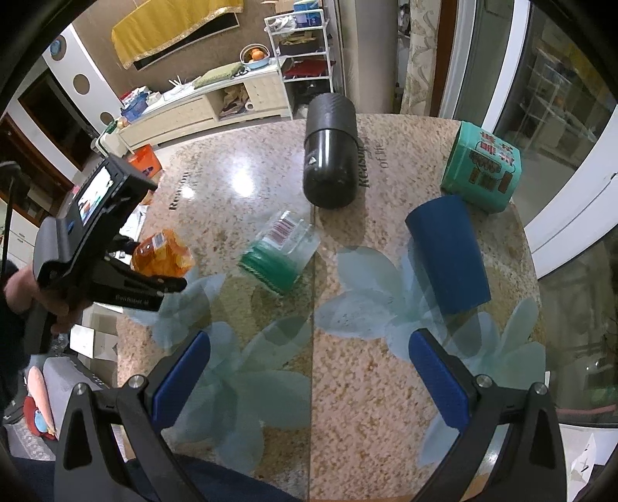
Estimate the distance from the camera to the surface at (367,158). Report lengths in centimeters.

33.6 centimetres

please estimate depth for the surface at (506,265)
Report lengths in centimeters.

24.4 centimetres

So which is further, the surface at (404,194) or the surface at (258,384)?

the surface at (404,194)

